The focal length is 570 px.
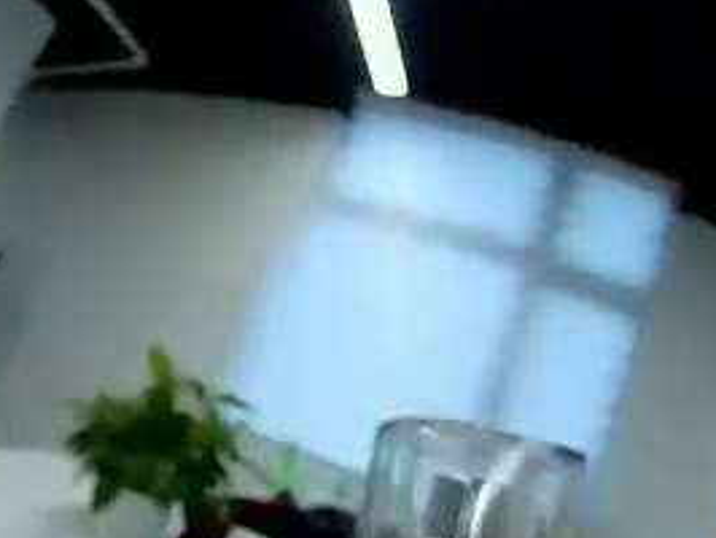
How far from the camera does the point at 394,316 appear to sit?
241.1cm

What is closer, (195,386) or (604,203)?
(195,386)

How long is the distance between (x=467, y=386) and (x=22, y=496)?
1741 mm

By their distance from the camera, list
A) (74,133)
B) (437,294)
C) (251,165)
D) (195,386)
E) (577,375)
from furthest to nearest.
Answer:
(74,133) → (251,165) → (437,294) → (577,375) → (195,386)

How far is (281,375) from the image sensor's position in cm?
238.8

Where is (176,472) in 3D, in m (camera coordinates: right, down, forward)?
(-0.318, 0.333, 0.902)

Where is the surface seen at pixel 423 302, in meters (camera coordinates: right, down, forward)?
(0.279, 0.141, 2.413)

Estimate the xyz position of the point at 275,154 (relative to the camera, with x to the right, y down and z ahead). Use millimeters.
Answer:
(-400, -571, 2759)

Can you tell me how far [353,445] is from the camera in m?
2.25

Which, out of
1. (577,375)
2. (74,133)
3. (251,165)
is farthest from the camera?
(74,133)

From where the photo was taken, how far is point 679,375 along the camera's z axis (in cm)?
213.4

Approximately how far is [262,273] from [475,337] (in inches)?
38.45

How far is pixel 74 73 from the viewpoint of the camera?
3.20 meters

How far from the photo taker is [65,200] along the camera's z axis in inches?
112.44

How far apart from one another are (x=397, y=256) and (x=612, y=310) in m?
0.96

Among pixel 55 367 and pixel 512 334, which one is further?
pixel 55 367

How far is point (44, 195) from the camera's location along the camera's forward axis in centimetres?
289.7

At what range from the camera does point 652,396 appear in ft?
6.98

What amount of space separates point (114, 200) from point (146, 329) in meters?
0.76

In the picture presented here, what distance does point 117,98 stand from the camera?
3077 mm

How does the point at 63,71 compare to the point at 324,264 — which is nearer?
the point at 324,264

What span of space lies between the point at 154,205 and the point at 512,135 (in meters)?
1.76

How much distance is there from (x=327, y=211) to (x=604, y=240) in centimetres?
124.6
